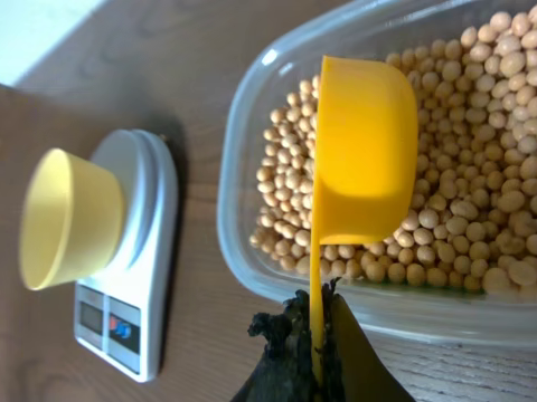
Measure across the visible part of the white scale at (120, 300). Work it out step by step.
Actual size ≈ 21.6 cm
Edges: (113, 365), (138, 131)
Size in pixels = √((138 - 113)² + (365 - 131)²) = 235 px
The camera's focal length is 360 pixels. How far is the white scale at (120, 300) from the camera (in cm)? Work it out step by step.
Depth = focal length × actual size / size in pixels = 360 × 21.6 / 235 = 33.1 cm
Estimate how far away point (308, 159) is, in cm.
17.2
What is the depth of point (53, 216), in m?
0.351
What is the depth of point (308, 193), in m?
0.166
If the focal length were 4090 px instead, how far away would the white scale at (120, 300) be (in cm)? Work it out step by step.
Depth = focal length × actual size / size in pixels = 4090 × 21.6 / 235 = 375.9 cm
